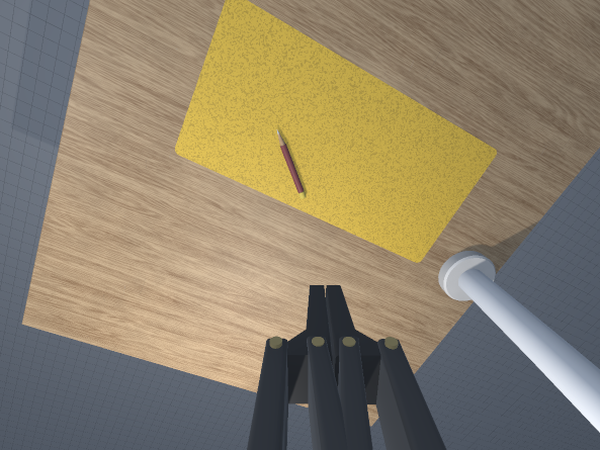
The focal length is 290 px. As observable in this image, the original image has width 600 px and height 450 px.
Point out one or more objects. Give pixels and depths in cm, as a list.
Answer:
- pen (291, 167): 41.4 cm

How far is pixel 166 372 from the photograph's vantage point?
60.46 inches

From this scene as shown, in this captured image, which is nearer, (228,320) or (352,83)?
(352,83)

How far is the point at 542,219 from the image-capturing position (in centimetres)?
133.5

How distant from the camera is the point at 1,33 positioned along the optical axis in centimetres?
95.8

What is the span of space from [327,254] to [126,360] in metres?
1.52

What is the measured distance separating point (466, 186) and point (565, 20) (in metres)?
0.23

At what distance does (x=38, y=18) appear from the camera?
94.9 centimetres

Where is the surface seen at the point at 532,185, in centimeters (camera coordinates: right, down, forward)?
(36.6, -6.2, 45.7)

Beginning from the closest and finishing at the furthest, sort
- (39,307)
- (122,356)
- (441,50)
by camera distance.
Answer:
(441,50) → (39,307) → (122,356)

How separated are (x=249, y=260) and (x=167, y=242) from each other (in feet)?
0.43

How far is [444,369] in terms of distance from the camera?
1650mm

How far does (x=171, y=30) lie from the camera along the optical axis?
354mm

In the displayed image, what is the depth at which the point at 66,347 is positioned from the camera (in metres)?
1.44

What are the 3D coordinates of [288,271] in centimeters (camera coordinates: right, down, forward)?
(-1.9, 7.8, 48.7)

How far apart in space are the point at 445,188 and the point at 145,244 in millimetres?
476

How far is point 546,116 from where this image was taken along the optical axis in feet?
1.37
